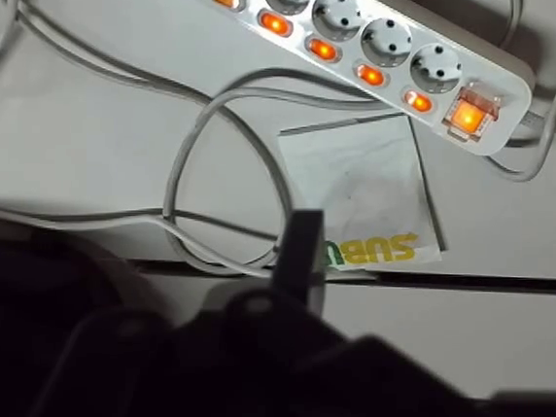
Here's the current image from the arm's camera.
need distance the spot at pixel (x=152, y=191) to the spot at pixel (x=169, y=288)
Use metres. 0.125 m
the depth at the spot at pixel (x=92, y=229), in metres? 0.798 m
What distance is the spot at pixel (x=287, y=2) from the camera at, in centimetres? 54.8 cm
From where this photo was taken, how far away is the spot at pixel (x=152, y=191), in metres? 0.746 m
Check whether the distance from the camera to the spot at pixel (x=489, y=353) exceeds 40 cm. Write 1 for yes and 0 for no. 1
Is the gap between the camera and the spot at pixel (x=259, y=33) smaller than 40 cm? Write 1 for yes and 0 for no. 0
